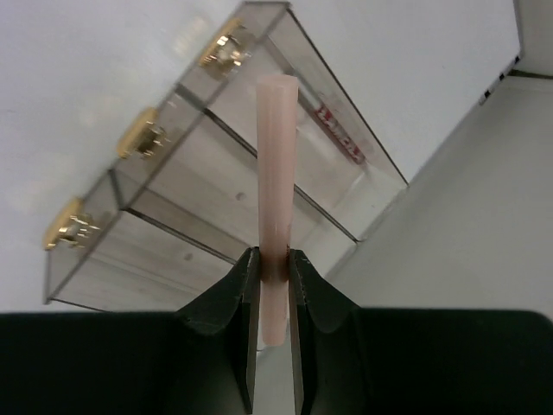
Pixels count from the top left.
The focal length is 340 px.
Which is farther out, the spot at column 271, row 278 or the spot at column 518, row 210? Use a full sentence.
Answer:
Of the spot at column 271, row 278 and the spot at column 518, row 210, the more distant from the viewpoint is the spot at column 518, row 210.
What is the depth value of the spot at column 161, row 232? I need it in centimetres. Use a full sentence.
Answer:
Along the camera's viewing axis, the spot at column 161, row 232 is 30.1 cm out.
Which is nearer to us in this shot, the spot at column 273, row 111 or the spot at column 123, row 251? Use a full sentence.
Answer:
The spot at column 273, row 111 and the spot at column 123, row 251 differ in depth, and the closer of them is the spot at column 273, row 111.
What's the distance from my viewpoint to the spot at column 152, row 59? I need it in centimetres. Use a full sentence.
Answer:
The distance from the camera to the spot at column 152, row 59 is 23.3 cm.
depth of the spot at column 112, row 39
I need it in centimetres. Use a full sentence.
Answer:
The spot at column 112, row 39 is at a depth of 21.6 cm.
